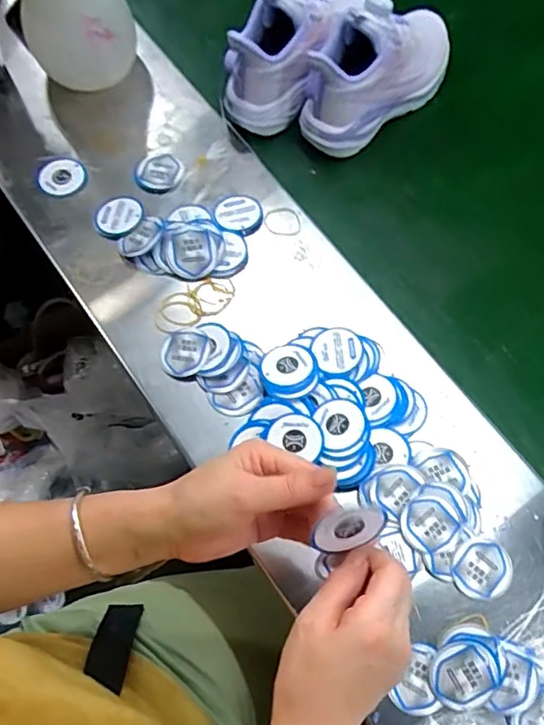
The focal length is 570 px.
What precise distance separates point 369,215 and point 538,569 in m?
0.399

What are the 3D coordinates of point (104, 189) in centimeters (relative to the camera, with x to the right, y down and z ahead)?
(-16.1, -16.2, 60.4)

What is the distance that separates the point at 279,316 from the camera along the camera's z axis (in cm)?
53.7

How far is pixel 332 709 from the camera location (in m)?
0.281

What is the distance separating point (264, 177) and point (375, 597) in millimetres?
448

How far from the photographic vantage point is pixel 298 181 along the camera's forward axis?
664 millimetres

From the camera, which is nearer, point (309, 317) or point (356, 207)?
point (309, 317)

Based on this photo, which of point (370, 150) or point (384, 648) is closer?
point (384, 648)

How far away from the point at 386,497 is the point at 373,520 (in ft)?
0.380

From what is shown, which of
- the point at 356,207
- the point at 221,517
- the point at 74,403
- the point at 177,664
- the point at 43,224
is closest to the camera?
the point at 221,517

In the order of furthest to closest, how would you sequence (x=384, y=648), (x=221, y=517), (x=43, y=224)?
(x=43, y=224) → (x=221, y=517) → (x=384, y=648)

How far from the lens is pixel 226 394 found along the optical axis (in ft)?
1.640

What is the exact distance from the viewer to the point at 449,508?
43.8 cm

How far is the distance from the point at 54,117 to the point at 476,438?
1.732ft

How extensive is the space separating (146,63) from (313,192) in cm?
21.7

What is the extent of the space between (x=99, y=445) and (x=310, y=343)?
16.42 inches

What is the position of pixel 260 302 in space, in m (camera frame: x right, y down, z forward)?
(-0.010, -0.052, 0.548)

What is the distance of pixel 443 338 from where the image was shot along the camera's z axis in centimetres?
54.9

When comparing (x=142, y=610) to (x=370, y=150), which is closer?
(x=142, y=610)

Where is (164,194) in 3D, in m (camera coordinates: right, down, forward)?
(-0.105, -0.161, 0.610)

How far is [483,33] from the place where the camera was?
0.787 meters

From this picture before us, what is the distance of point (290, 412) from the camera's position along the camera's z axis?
1.553 ft

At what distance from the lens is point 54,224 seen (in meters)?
0.584
